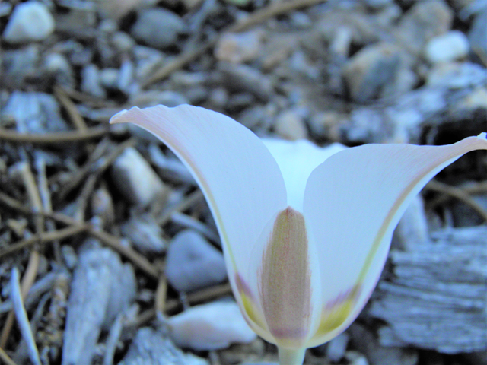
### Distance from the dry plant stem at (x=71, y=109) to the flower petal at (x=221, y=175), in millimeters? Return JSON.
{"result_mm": 92}

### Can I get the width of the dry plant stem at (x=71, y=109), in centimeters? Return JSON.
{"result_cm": 0.3}

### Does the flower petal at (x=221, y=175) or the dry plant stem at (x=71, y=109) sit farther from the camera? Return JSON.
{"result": "dry plant stem"}

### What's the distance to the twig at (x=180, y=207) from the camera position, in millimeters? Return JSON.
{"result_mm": 167}

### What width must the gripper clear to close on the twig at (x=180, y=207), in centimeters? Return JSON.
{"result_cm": 0.2}

